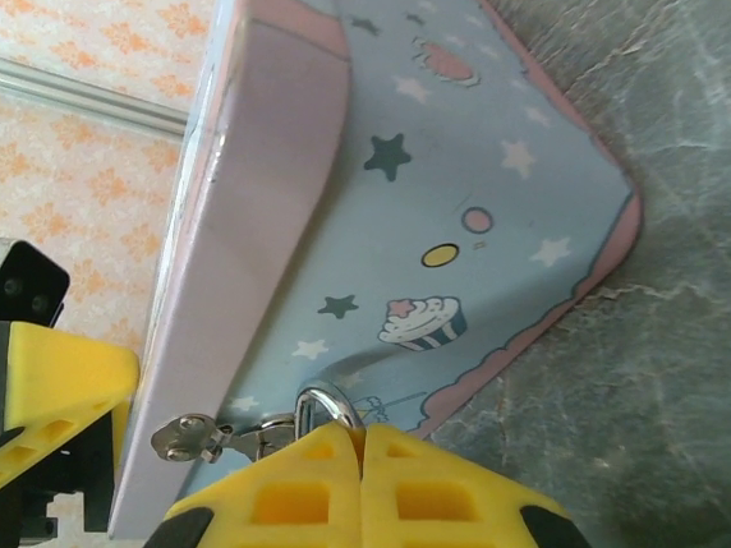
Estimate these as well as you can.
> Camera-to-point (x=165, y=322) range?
8.3 centimetres
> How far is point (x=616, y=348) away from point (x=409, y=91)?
5.8 centimetres
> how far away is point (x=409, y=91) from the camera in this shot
7.2 centimetres
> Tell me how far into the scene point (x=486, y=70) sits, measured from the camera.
9.3 centimetres
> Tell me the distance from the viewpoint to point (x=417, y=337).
9.8 centimetres
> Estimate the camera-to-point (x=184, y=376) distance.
9.4 centimetres
